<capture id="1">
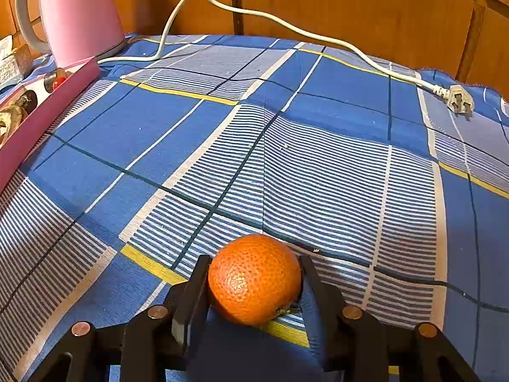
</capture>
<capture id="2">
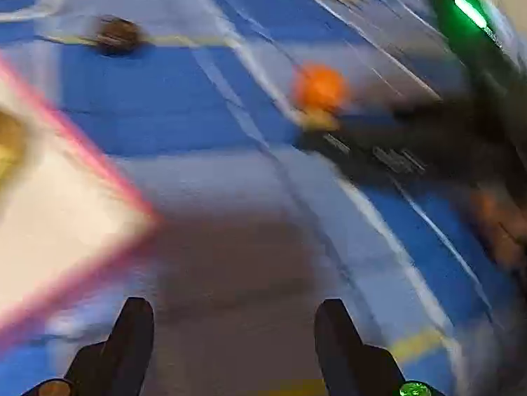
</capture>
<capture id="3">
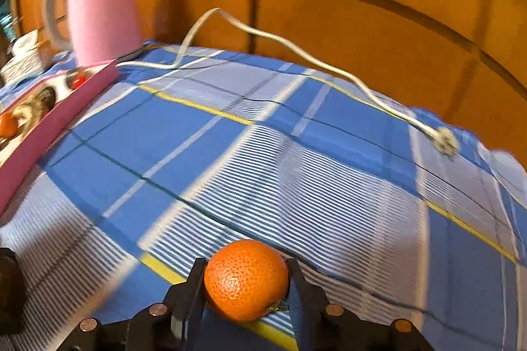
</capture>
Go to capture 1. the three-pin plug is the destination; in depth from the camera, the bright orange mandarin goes farther
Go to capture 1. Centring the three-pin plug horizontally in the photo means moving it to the left.
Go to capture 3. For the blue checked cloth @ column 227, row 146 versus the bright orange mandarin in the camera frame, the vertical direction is up.
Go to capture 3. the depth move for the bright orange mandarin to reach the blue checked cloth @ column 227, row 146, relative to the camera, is farther
